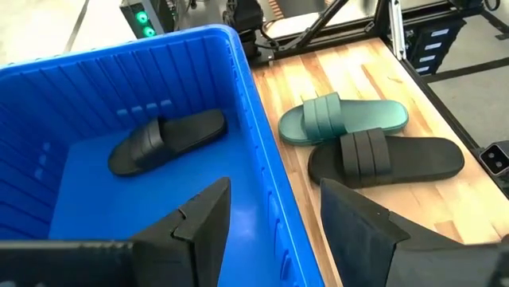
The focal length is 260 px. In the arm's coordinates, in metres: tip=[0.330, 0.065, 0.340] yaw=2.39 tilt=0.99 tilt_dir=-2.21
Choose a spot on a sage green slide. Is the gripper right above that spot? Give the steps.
Sage green slide: at (329, 116)
Spot straight below the gripper: below the picture
Offset right in the picture ≈ 0.083 m
Offset up in the picture ≈ 0.285 m
Picture right, in the arm's axes = (cos(yaw), sin(yaw)) = (cos(2.39), sin(2.39)) = (-0.731, 0.683)
Picture up, in the arm's axes = (-sin(yaw), cos(yaw)) = (-0.683, -0.731)
Move = offset right · picture right + offset up · picture up = 0.083 · (-0.731, 0.683) + 0.285 · (-0.683, -0.731) = (-0.255, -0.152) m
New position = tip + move = (0.330, 0.065) + (-0.255, -0.152) = (0.075, -0.087) m
Length of the move = √((-0.255)² + (-0.152)²) = 0.297 m
Lined up (within 0.02 m)? 0.297 ≥ 0.02, so no
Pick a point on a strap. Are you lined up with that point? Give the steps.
Strap: at (151, 154)
Spot straight below the gripper: below the picture
Offset right in the picture ≈ -0.262 m
Offset up in the picture ≈ 0.231 m
Picture right, in the arm's axes = (cos(yaw), sin(yaw)) = (cos(2.39), sin(2.39)) = (-0.731, 0.683)
Picture up, in the arm's axes = (-sin(yaw), cos(yaw)) = (-0.683, -0.731)
Move = offset right · picture right + offset up · picture up = -0.262 · (-0.731, 0.683) + 0.231 · (-0.683, -0.731) = (0.034, -0.348) m
New position = tip + move = (0.330, 0.065) + (0.034, -0.348) = (0.364, -0.283) m
Length of the move = √(0.034² + (-0.348)²) = 0.350 m
Lined up (within 0.02 m)? 0.350 ≥ 0.02, so no
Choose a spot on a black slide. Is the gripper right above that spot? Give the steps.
Black slide: at (367, 159)
Spot straight below the gripper: below the picture
Offset right in the picture ≈ 0.130 m
Offset up in the picture ≈ 0.190 m
Picture right, in the arm's axes = (cos(yaw), sin(yaw)) = (cos(2.39), sin(2.39)) = (-0.731, 0.683)
Picture up, in the arm's axes = (-sin(yaw), cos(yaw)) = (-0.683, -0.731)
Move = offset right · picture right + offset up · picture up = 0.130 · (-0.731, 0.683) + 0.190 · (-0.683, -0.731) = (-0.225, -0.050) m
New position = tip + move = (0.330, 0.065) + (-0.225, -0.050) = (0.105, 0.015) m
Length of the move = √((-0.225)² + (-0.050)²) = 0.230 m
Lined up (within 0.02 m)? 0.230 ≥ 0.02, so no
